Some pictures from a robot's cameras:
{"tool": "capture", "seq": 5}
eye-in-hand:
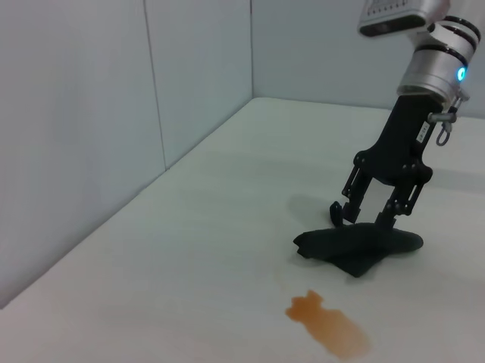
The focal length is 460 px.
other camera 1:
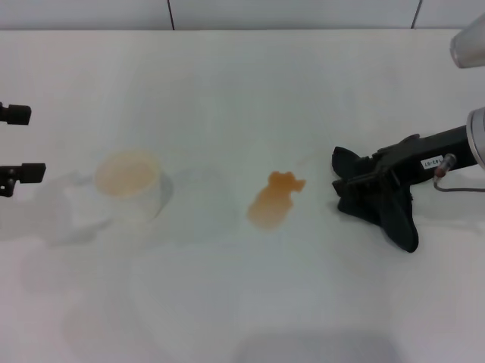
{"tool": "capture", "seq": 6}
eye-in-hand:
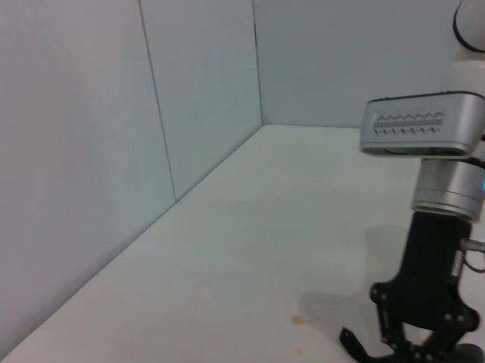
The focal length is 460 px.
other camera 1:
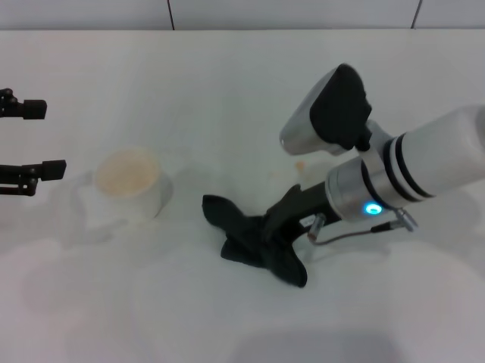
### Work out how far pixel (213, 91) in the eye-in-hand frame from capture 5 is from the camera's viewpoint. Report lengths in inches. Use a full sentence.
Looking through the camera, pixel (213, 91) in the eye-in-hand frame from capture 5 is about 34.7 inches away.

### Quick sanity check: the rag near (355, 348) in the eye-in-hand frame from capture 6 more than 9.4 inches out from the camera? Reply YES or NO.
YES

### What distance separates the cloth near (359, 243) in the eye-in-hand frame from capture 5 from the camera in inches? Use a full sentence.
The camera sees the cloth near (359, 243) in the eye-in-hand frame from capture 5 at a depth of 21.4 inches.

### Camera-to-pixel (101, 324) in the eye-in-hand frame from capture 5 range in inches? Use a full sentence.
Looking through the camera, pixel (101, 324) in the eye-in-hand frame from capture 5 is about 19.1 inches away.

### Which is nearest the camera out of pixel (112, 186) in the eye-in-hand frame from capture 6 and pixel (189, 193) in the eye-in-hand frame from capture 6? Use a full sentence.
Comparing how far pixel (112, 186) in the eye-in-hand frame from capture 6 and pixel (189, 193) in the eye-in-hand frame from capture 6 are from the camera, the nearer is pixel (112, 186) in the eye-in-hand frame from capture 6.

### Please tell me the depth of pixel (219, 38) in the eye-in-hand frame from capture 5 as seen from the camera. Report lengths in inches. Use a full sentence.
In camera coordinates, pixel (219, 38) in the eye-in-hand frame from capture 5 has a depth of 33.9 inches.

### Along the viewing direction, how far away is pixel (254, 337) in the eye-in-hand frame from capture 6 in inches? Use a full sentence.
The depth of pixel (254, 337) in the eye-in-hand frame from capture 6 is 19.2 inches.

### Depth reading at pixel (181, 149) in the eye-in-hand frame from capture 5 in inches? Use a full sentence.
The image puts pixel (181, 149) in the eye-in-hand frame from capture 5 at a depth of 31.9 inches.

